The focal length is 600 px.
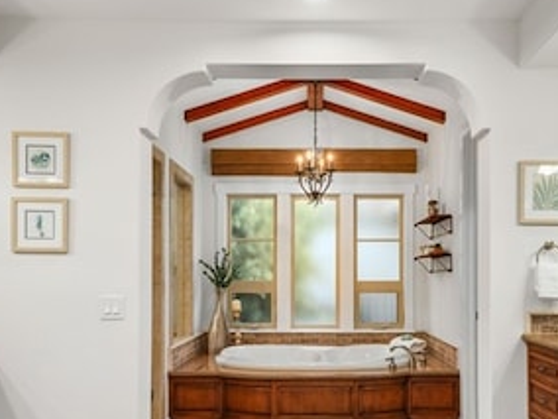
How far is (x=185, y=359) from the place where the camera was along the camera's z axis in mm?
5114

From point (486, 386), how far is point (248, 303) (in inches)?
133

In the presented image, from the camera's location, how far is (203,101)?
18.0 ft

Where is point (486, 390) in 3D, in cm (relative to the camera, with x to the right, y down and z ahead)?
(117, 102, 325)

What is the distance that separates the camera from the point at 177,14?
3369 millimetres

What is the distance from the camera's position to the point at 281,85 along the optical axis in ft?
17.4

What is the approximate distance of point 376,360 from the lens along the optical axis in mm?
5418

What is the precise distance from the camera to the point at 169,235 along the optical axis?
15.8 ft

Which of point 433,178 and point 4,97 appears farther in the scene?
point 433,178

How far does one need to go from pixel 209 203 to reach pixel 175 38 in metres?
2.99

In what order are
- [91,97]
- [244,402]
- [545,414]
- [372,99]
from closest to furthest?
1. [545,414]
2. [91,97]
3. [244,402]
4. [372,99]

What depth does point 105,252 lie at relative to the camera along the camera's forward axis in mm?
3325

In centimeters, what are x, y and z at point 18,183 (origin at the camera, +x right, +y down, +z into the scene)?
(-138, -12, 335)

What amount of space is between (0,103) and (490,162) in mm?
2676

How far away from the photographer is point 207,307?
6095 mm

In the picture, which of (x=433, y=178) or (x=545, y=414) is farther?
(x=433, y=178)

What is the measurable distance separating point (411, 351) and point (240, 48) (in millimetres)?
2807

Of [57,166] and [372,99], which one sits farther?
[372,99]

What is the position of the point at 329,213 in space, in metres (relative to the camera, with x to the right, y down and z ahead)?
(0.54, 0.06, 6.35)

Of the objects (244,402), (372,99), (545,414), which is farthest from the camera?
(372,99)

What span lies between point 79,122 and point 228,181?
3.03 m

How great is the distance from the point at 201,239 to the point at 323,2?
3.37m

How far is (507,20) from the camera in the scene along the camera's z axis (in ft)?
11.0
